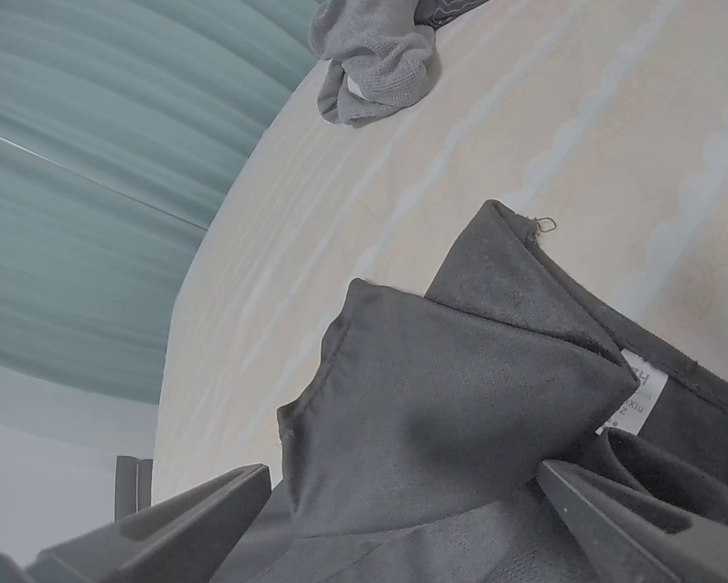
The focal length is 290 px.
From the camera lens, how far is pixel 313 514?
16.3 cm

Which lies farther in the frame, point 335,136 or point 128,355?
point 128,355

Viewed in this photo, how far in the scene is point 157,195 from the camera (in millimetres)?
1287

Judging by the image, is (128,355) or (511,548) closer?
(511,548)

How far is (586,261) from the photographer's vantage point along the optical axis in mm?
105

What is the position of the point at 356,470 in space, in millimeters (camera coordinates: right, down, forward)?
(-6, 102, 151)

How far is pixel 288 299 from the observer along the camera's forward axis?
297 millimetres

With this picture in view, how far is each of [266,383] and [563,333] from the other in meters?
0.256

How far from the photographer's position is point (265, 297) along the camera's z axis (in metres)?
0.349

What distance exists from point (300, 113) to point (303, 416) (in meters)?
0.718

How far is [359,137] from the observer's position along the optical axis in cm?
32.0

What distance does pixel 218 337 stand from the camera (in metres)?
0.462

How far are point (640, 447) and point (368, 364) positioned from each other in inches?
5.54

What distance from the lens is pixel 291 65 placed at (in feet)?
3.851

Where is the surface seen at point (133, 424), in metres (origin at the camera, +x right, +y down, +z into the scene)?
(-1.864, 0.990, 1.876)

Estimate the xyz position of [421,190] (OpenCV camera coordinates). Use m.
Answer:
(0.039, -0.072, 0.202)

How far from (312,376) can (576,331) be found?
0.180 metres

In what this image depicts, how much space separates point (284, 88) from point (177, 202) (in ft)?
2.445

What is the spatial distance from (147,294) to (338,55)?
182.4 cm

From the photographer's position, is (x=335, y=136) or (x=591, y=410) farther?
(x=335, y=136)

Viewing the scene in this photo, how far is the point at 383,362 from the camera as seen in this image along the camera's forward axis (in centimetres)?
16.4

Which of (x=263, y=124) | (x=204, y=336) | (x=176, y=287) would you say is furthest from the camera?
(x=176, y=287)

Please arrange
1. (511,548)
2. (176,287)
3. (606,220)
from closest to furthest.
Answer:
(511,548), (606,220), (176,287)
